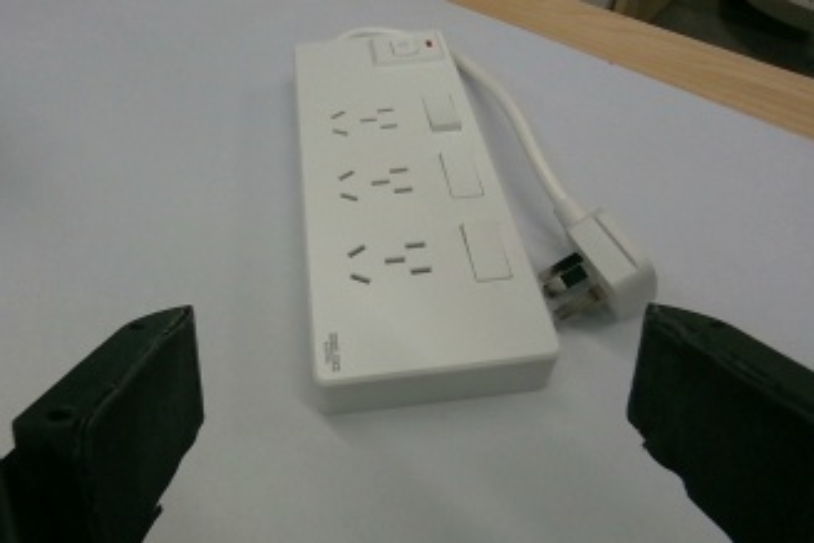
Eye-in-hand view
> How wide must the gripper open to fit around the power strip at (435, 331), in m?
0.083
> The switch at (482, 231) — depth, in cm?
21.5
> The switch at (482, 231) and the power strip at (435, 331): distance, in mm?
50
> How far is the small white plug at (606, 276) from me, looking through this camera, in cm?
19.6
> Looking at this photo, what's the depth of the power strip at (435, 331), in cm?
19.1
